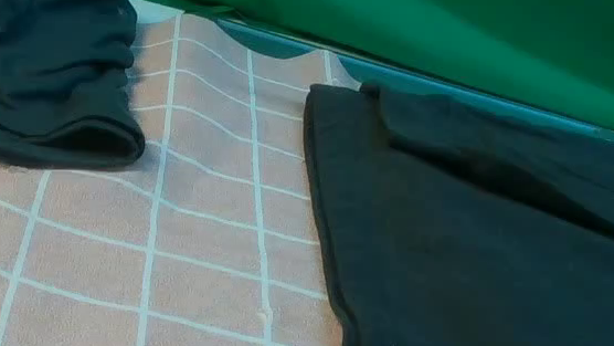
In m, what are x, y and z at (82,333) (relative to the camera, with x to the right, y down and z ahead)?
(-0.077, 0.055, 0.334)

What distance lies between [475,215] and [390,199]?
0.048 meters

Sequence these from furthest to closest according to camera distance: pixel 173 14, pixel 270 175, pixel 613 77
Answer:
pixel 613 77, pixel 173 14, pixel 270 175

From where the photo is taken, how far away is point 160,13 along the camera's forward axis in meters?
0.590

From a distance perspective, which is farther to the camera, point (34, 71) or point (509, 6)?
point (509, 6)

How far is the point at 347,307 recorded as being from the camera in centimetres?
40.0

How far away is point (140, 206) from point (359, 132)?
0.166 m

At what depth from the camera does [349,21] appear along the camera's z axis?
643 millimetres

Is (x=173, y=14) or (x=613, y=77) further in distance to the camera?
(x=613, y=77)

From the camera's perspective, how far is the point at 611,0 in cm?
65.5

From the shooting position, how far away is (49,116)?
0.439 m

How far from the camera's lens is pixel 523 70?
671 millimetres

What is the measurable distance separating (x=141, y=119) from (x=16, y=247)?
130 millimetres

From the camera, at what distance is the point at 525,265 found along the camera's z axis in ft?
1.594

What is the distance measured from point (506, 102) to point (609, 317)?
22.6cm

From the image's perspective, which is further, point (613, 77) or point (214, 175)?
point (613, 77)

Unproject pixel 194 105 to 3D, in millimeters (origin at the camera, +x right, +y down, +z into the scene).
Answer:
(-56, -34, 505)

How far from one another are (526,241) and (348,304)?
139mm

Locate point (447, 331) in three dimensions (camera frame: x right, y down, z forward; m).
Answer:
(0.058, 0.065, 0.414)

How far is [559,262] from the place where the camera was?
1.641 feet

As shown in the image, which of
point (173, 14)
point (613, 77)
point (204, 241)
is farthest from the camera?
point (613, 77)

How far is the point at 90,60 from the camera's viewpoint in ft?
1.611

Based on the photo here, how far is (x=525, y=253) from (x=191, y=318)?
199 mm
